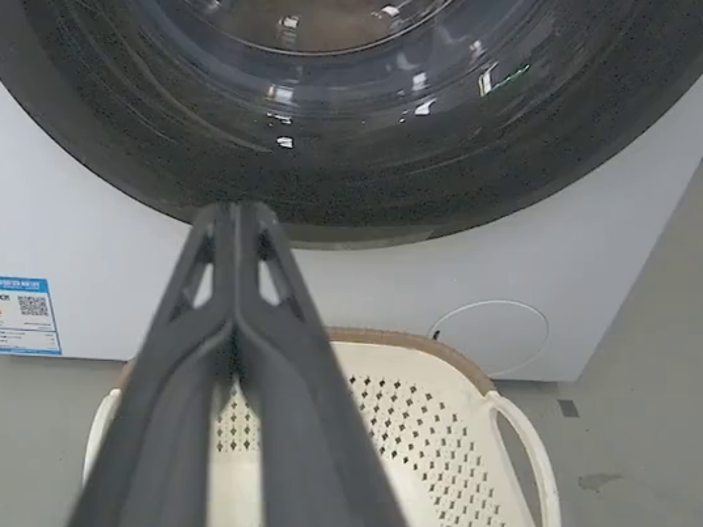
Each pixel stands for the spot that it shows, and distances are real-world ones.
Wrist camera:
A straight line from point (416, 220) to point (614, 370) would be 41.2 cm long.
A straight line from the white washing machine seen at (39, 213) to point (605, 287) would be 50.9 cm long.
A straight line from point (482, 86) to point (113, 352) would be 43.7 cm long.
A straight line from point (282, 33) to point (8, 230) would be 29.3 cm long.
Between point (614, 370) and point (482, 86), the one more in the foreground is point (482, 86).
Between the white washing machine seen at (39, 213) and point (605, 287), the one that comes first in depth is the white washing machine seen at (39, 213).
The distance between the camera and point (282, 33) comes out to 46.3 cm.
